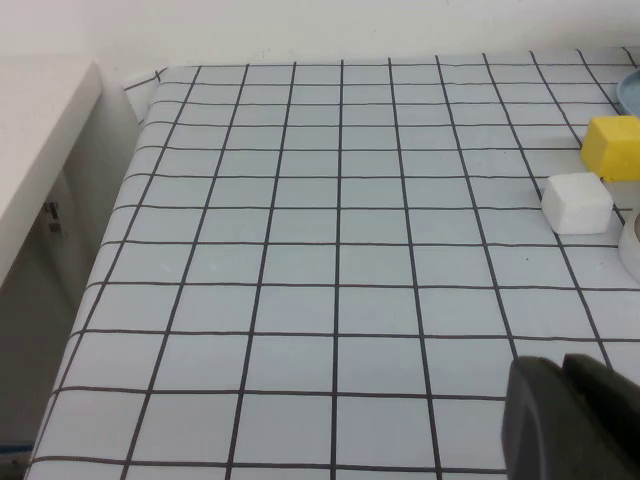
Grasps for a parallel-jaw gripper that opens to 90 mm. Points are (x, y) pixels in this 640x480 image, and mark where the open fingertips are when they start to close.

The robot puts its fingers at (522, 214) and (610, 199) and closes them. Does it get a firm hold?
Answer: Yes

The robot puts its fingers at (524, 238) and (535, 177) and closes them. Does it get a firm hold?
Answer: No

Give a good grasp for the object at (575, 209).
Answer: [[531, 225], [620, 212]]

